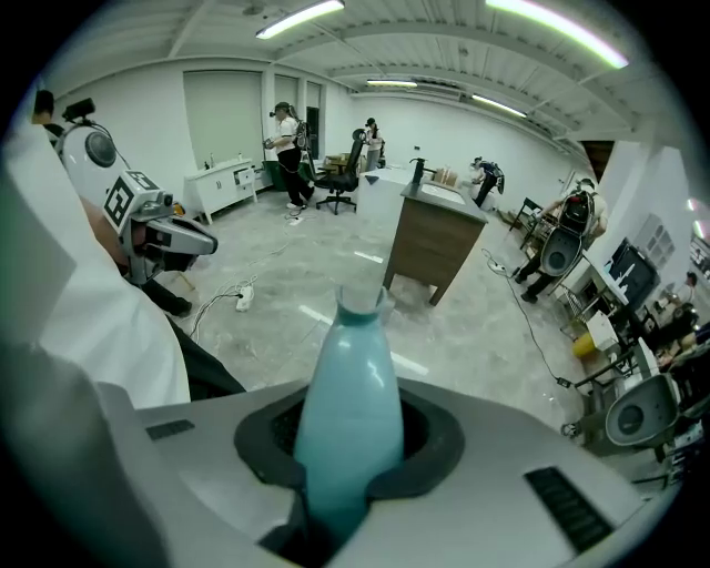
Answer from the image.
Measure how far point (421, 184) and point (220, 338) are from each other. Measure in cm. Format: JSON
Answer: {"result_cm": 182.6}
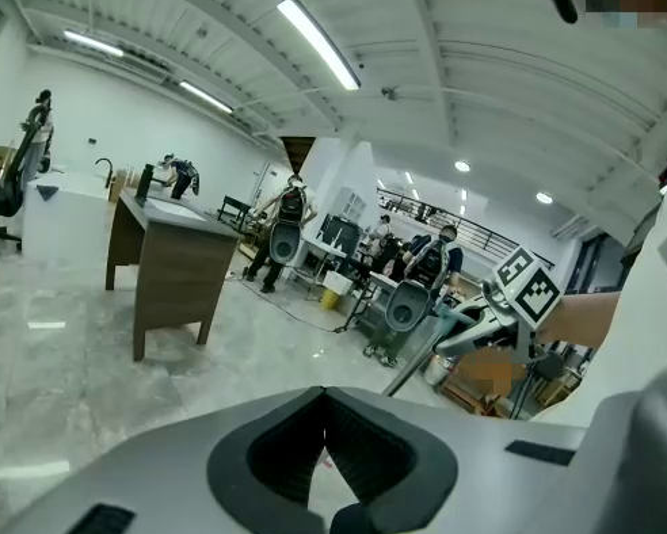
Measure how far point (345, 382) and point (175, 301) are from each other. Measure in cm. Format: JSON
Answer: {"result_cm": 105.3}
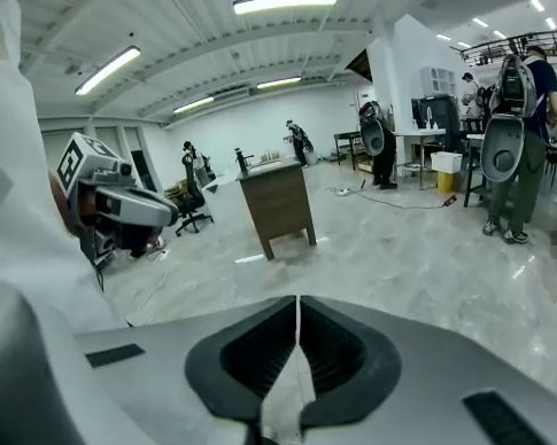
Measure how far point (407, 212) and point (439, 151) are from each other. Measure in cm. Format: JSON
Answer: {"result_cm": 108.0}
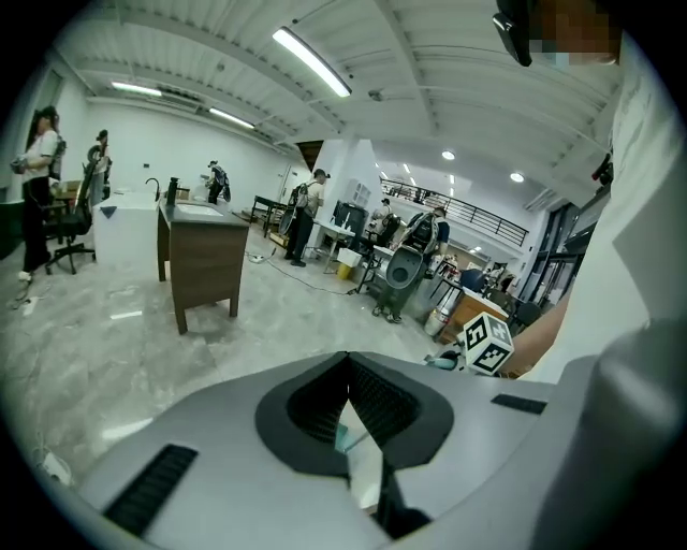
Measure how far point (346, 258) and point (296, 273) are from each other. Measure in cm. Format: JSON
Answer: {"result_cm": 83.9}
